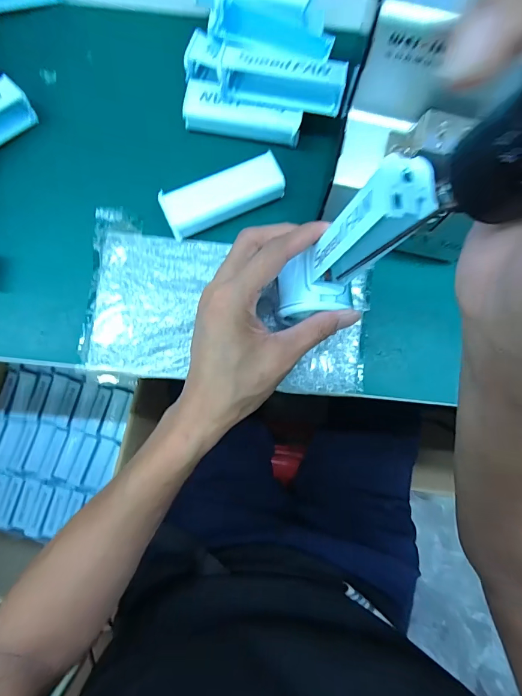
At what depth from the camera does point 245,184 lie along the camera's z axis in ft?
1.023

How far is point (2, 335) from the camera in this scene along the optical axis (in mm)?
307

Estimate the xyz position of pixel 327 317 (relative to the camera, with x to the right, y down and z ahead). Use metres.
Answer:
(0.046, -0.021, 0.258)

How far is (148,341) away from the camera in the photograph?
1.007ft

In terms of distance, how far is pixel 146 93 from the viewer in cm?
37.2

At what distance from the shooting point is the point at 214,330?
9.50 inches

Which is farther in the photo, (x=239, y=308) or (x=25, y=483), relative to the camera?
(x=25, y=483)

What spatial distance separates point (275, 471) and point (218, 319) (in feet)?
1.272

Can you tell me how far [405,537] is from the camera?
476 millimetres

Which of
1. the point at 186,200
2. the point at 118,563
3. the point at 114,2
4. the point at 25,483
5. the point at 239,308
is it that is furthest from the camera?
the point at 25,483

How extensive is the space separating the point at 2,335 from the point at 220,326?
0.199 m

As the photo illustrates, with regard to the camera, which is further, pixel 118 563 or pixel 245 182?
pixel 245 182

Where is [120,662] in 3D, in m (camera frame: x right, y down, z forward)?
(-0.108, 0.243, 0.288)

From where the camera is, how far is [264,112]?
12.57 inches

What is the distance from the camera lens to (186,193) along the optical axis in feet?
1.004

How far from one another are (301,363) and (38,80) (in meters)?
0.354

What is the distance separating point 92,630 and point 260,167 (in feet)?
1.271

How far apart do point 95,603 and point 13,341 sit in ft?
0.691

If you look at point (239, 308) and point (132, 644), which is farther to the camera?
point (132, 644)

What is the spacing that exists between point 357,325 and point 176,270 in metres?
0.161

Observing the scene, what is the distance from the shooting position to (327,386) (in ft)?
1.006

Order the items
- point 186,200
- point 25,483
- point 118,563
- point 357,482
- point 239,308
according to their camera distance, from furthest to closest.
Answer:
point 25,483 > point 357,482 > point 186,200 > point 118,563 > point 239,308

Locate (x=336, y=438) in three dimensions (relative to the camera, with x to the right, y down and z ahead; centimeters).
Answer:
(11.2, 13.5, 55.1)
